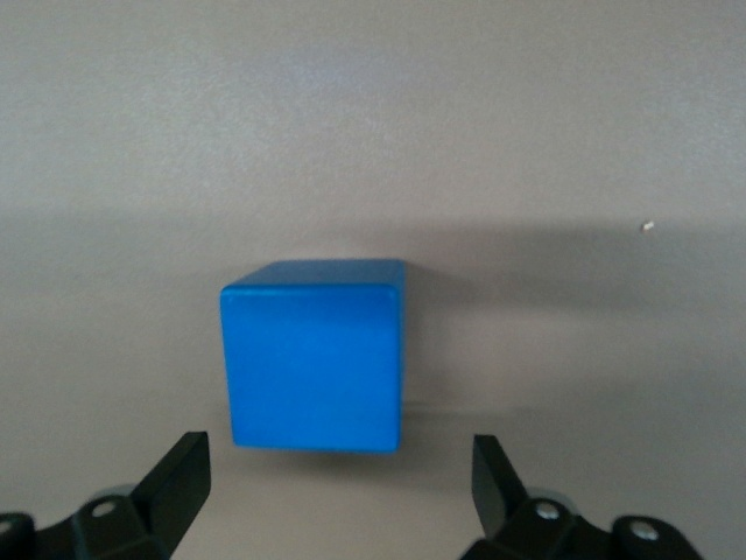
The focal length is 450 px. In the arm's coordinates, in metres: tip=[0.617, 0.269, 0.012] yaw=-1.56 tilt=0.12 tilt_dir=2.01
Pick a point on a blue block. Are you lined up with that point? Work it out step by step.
Blue block: pixel (315, 327)
Going straight down, the gripper lands at: (353, 421)
Offset right in the image ≈ -0.001 m
Offset up in the image ≈ 0.053 m
Image right, in the arm's axes = (cos(yaw), sin(yaw)) = (cos(-1.56), sin(-1.56)) = (0.011, -1.000)
Image up, in the arm's axes = (-sin(yaw), cos(yaw)) = (1.000, 0.011)
Move = offset right · image right + offset up · image up = -0.001 · (0.011, -1.000) + 0.053 · (1.000, 0.011) = (0.053, 0.002) m
Target = tip + move = (0.617, 0.269) + (0.053, 0.002) = (0.670, 0.271) m
Length of the move = √(0.053² + 0.002²) = 0.053 m
Lined up (within 0.02 m)? 0.053 ≥ 0.02, so no
